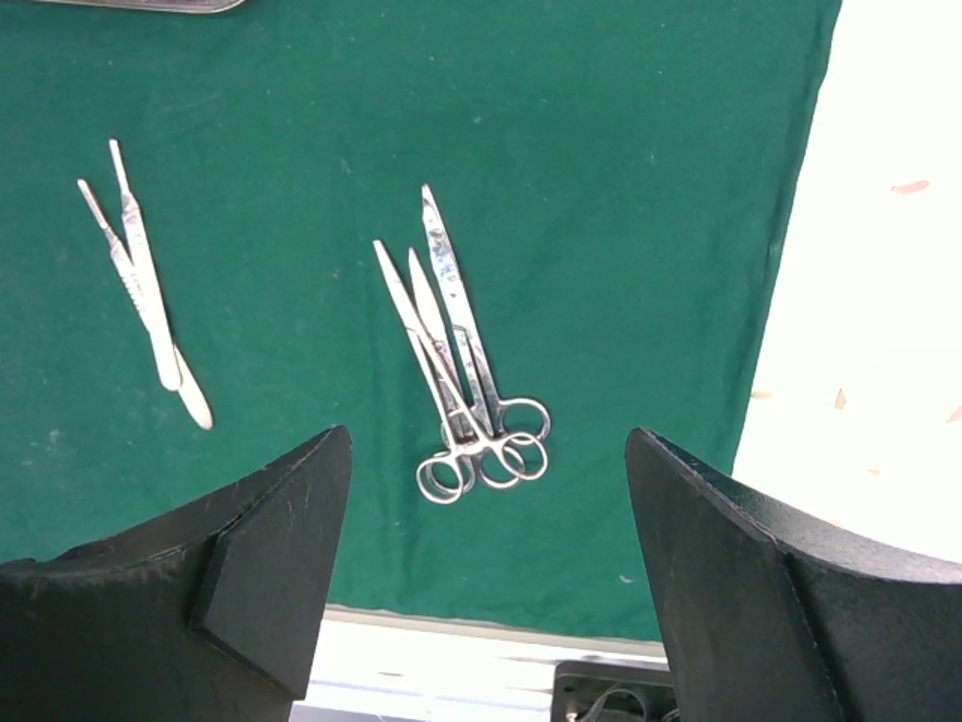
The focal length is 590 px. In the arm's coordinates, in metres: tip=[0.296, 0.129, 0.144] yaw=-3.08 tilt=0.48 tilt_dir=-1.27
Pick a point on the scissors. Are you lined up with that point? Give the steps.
Scissors: at (483, 444)
Going straight down, the gripper lands at: (525, 293)
Offset right in the picture ~ -0.021 m
Offset up in the picture ~ -0.081 m
Picture right, in the arm's axes = (cos(yaw), sin(yaw)) = (cos(-3.08), sin(-3.08)) = (-0.998, -0.062)
Picture up, in the arm's axes = (-sin(yaw), cos(yaw)) = (0.062, -0.998)
Move = offset right * picture right + offset up * picture up = -0.021 * (-0.998, -0.062) + (-0.081) * (0.062, -0.998) = (0.016, 0.082) m
Target = tip + move = (0.296, 0.129) + (0.016, 0.082) = (0.312, 0.211) m
Length of the move = sqrt(0.016**2 + 0.082**2) = 0.084 m
Lined up (within 0.02 m)? 0.084 >= 0.02, so no
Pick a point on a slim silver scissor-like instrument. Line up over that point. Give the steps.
Slim silver scissor-like instrument: at (489, 406)
Going straight down, the gripper lands at: (525, 293)
Offset right in the picture ~ -0.018 m
Offset up in the picture ~ -0.059 m
Picture right, in the arm's axes = (cos(yaw), sin(yaw)) = (cos(-3.08), sin(-3.08)) = (-0.998, -0.062)
Picture up, in the arm's axes = (-sin(yaw), cos(yaw)) = (0.062, -0.998)
Move = offset right * picture right + offset up * picture up = -0.018 * (-0.998, -0.062) + (-0.059) * (0.062, -0.998) = (0.014, 0.060) m
Target = tip + move = (0.296, 0.129) + (0.014, 0.060) = (0.310, 0.189) m
Length of the move = sqrt(0.014**2 + 0.060**2) = 0.062 m
Lined up to begin with (within 0.02 m)? 0.062 >= 0.02, so no
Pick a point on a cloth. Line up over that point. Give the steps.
Cloth: at (606, 149)
Going straight down, the gripper lands at: (525, 293)
Offset right in the picture ~ 0.031 m
Offset up in the picture ~ 0.062 m
Picture right, in the arm's axes = (cos(yaw), sin(yaw)) = (cos(-3.08), sin(-3.08)) = (-0.998, -0.062)
Picture up, in the arm's axes = (-sin(yaw), cos(yaw)) = (0.062, -0.998)
Move = offset right * picture right + offset up * picture up = 0.031 * (-0.998, -0.062) + 0.062 * (0.062, -0.998) = (-0.027, -0.064) m
Target = tip + move = (0.296, 0.129) + (-0.027, -0.064) = (0.269, 0.065) m
Length of the move = sqrt((-0.027)**2 + (-0.064)**2) = 0.069 m
Lined up to begin with (within 0.02 m)? 0.069 >= 0.02, so no
